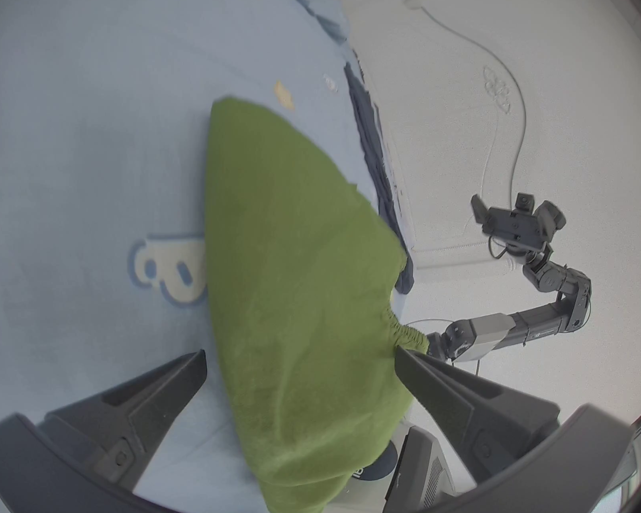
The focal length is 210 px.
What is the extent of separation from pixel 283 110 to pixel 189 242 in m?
0.17

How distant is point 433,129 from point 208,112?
0.91 metres

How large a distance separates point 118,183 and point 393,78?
109.5cm

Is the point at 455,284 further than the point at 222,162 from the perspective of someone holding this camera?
Yes

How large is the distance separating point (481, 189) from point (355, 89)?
59.6cm

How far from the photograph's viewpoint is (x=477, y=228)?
0.73 meters

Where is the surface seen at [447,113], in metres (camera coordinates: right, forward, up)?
(0.526, 0.660, 0.569)

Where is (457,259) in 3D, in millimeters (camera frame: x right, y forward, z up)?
(560, 768, -16)

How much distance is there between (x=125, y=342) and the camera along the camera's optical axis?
0.06 metres

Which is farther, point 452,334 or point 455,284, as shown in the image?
point 455,284

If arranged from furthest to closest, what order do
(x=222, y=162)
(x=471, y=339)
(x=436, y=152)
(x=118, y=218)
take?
(x=436, y=152) > (x=471, y=339) > (x=222, y=162) > (x=118, y=218)

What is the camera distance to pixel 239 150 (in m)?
0.10

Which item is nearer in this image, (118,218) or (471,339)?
(118,218)

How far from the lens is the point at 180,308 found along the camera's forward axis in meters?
0.08

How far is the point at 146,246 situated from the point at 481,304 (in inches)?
40.73

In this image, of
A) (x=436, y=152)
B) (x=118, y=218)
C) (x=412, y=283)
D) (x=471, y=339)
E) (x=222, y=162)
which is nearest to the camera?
(x=118, y=218)

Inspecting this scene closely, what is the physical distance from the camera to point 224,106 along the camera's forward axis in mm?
92

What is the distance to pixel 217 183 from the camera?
0.300ft

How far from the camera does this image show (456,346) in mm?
402

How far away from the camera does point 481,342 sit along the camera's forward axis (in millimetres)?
369

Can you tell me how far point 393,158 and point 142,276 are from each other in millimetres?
939

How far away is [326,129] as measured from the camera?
270 mm

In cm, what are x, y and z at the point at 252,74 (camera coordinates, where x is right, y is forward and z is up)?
(-5.9, 14.4, 16.9)
